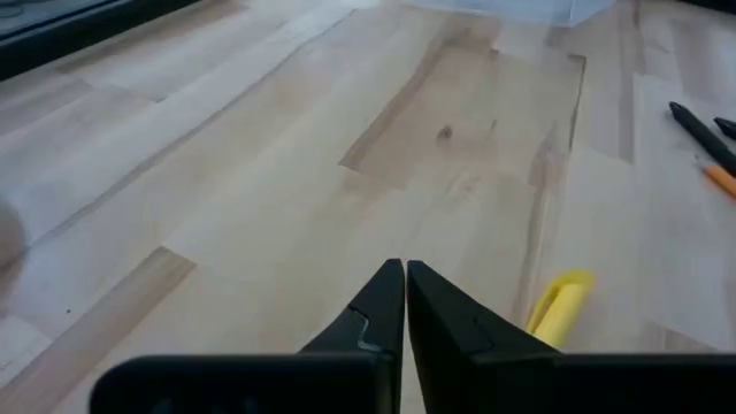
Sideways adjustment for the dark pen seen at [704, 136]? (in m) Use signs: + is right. 0.237
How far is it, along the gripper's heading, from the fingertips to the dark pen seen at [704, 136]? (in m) 0.181
